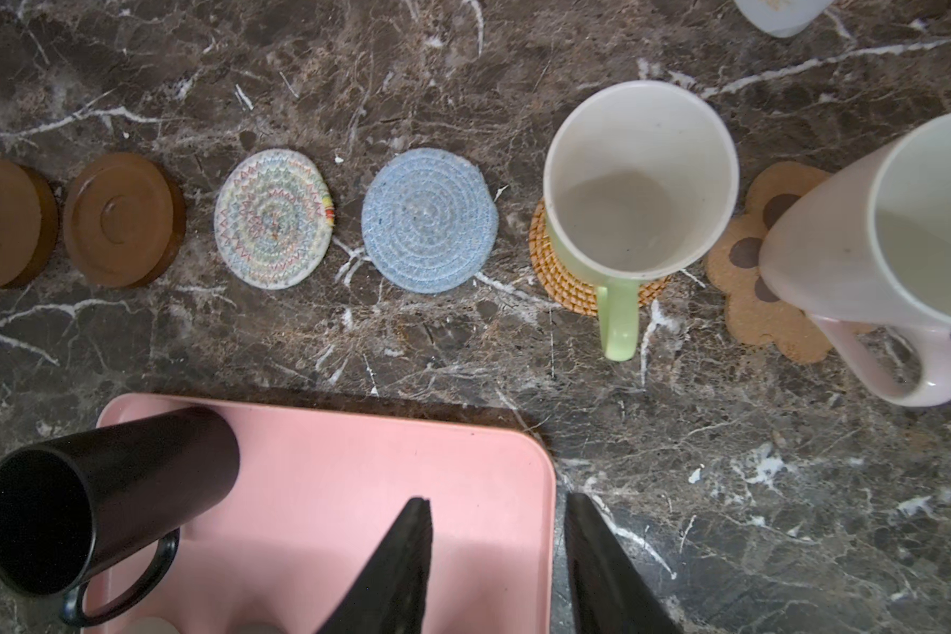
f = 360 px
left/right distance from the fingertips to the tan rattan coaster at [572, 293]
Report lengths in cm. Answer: Right by 5.3 centimetres.
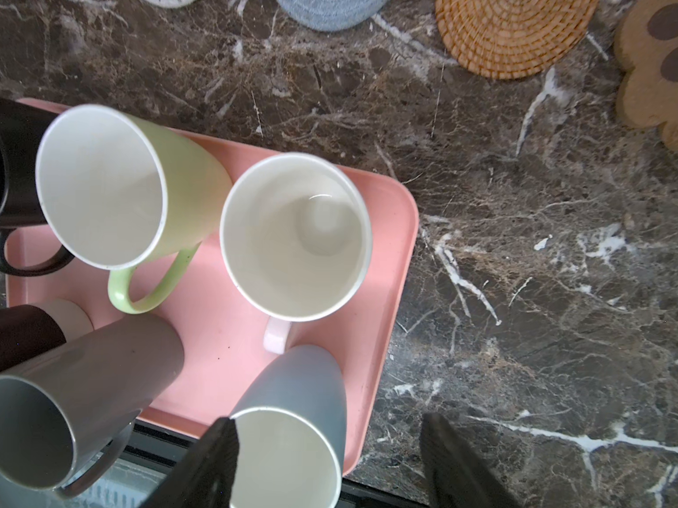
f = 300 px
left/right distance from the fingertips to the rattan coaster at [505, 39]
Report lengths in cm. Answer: Right by 12.2 centimetres.
